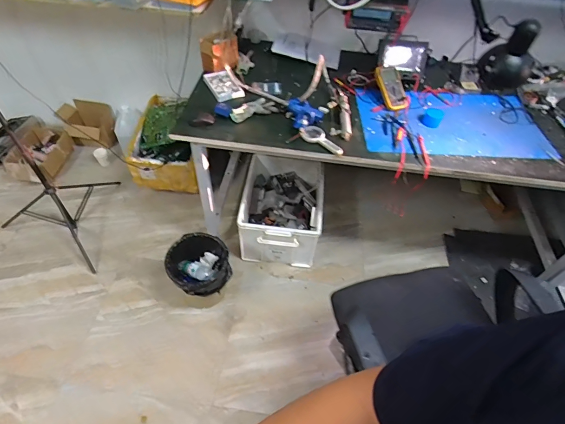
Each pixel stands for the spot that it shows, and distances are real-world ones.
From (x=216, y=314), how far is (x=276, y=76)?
3.640ft

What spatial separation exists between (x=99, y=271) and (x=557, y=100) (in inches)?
85.71

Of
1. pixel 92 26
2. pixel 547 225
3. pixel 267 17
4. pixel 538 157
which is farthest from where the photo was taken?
pixel 92 26

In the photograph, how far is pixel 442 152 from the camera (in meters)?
1.264

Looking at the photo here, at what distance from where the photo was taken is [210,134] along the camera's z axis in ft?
4.038

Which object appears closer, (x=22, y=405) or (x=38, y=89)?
(x=22, y=405)

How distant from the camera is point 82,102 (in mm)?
2180

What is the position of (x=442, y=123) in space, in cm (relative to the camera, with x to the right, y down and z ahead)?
(60.6, -33.3, 133.6)

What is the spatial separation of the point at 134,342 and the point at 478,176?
1520mm

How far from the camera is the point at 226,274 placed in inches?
58.07

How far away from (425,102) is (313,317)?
1052 mm

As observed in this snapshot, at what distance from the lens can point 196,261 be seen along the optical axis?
1.611 metres

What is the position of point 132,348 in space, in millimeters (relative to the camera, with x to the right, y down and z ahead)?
(-644, 586, 1518)

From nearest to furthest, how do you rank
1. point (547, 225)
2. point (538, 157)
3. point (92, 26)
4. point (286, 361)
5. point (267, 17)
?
1. point (538, 157)
2. point (286, 361)
3. point (267, 17)
4. point (547, 225)
5. point (92, 26)

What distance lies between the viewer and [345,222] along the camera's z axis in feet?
6.587

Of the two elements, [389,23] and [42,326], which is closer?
[389,23]

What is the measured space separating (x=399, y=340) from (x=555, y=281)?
1.142 meters

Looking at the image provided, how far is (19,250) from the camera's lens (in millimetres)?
1789

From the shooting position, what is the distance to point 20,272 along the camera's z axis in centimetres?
175.6

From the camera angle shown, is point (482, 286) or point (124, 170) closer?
point (482, 286)

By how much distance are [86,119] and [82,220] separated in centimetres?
72.2

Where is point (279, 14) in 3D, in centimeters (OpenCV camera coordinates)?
(-1.5, -87.7, 156.9)

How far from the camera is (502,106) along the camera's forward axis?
56.86 inches
